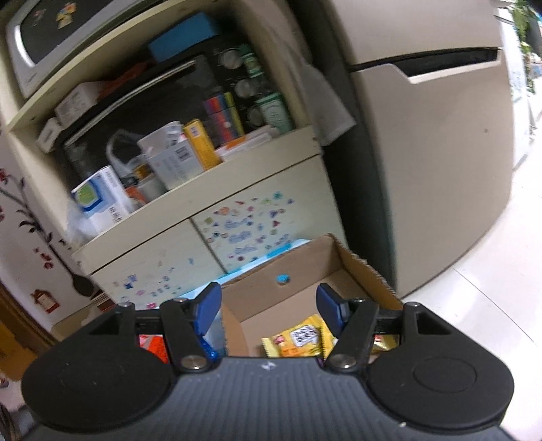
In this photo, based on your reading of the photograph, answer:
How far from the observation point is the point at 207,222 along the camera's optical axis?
17.67 inches

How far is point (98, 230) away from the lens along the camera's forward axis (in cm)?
42.0

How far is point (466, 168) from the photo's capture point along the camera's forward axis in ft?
1.385

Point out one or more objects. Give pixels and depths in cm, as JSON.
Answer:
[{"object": "yellow packet", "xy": [298, 339], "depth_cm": 29.1}, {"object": "fridge", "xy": [423, 170], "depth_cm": 39.3}, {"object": "box", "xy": [305, 261], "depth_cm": 36.5}]

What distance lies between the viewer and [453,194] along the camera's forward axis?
0.443m

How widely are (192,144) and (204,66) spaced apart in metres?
0.165

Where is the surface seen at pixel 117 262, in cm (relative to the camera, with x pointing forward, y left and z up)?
(43.5, 30.1, -6.8)

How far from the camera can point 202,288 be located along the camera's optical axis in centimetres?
49.7

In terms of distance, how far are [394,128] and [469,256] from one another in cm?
50.8

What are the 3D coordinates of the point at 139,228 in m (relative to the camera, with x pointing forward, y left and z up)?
(0.419, 0.236, 0.001)

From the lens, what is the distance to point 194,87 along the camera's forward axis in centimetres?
41.6

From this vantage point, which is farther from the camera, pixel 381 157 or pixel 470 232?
pixel 470 232

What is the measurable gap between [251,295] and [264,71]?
1.285 feet

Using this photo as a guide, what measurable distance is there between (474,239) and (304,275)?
1.898 feet

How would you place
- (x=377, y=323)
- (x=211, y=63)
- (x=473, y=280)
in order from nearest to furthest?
1. (x=377, y=323)
2. (x=211, y=63)
3. (x=473, y=280)

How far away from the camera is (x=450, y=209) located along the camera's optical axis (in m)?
0.461

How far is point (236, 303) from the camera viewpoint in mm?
359

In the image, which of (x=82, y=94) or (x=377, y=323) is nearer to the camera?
(x=377, y=323)
